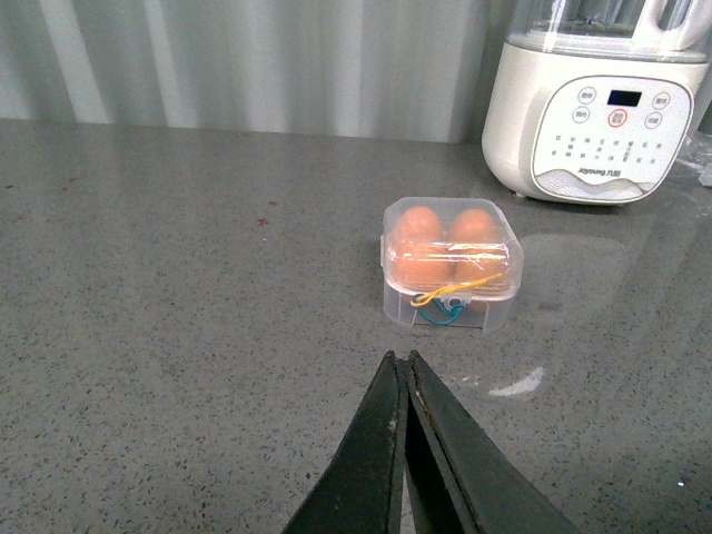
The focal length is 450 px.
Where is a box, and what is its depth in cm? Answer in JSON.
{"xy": [451, 250], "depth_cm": 30.6}
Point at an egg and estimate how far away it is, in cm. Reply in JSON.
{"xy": [473, 227], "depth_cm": 34.1}
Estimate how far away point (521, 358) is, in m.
0.303
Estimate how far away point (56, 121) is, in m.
0.754
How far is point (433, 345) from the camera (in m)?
0.311
